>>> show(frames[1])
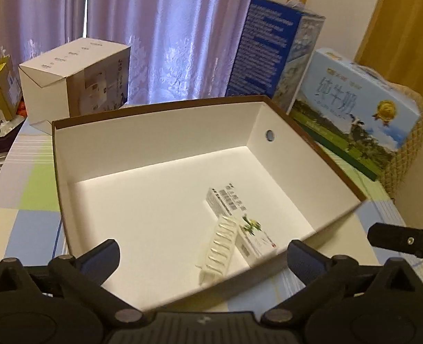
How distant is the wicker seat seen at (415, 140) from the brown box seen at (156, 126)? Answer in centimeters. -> Around 91.7 centimetres, point to point.
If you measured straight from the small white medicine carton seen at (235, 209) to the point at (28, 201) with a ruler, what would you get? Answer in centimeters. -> Just about 30.6 centimetres.
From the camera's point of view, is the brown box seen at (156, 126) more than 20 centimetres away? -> yes
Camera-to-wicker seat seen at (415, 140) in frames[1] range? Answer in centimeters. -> Approximately 73.0 centimetres.
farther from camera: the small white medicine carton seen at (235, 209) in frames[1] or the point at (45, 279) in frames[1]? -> Farther: the small white medicine carton seen at (235, 209) in frames[1]
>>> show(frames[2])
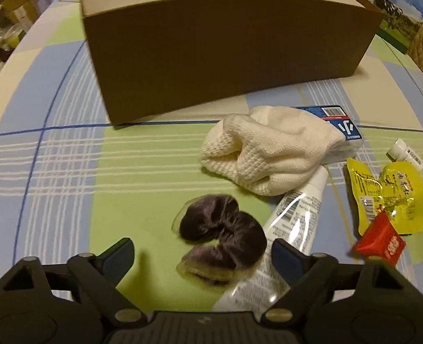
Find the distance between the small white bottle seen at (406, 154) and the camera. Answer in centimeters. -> I'd estimate 23.1 centimetres.
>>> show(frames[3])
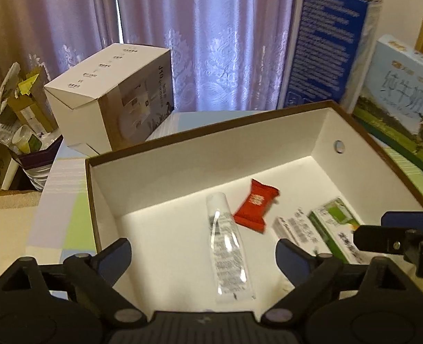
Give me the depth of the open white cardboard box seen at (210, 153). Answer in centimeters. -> Its depth is about 31.7 centimetres.
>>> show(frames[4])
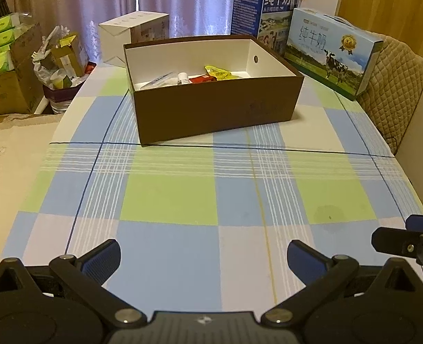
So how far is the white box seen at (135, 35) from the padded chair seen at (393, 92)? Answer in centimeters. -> About 96.3 centimetres, straight-line.
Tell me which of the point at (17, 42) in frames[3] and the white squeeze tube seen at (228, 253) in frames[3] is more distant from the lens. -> The point at (17, 42) in frames[3], I'd say.
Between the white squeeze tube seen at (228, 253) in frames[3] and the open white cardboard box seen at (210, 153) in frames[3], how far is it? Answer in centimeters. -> About 12.4 centimetres apart.
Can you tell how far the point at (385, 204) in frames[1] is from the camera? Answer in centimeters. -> Approximately 48.6 centimetres.
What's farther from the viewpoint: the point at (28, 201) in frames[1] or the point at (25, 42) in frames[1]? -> The point at (25, 42) in frames[1] is farther.
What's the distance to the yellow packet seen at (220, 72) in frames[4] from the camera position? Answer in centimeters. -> It's about 65.6 centimetres away.
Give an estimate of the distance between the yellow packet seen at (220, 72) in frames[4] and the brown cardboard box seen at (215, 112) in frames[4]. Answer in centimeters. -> That's roughly 24.1 centimetres.
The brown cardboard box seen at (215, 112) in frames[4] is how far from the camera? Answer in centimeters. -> 47.4 centimetres from the camera.
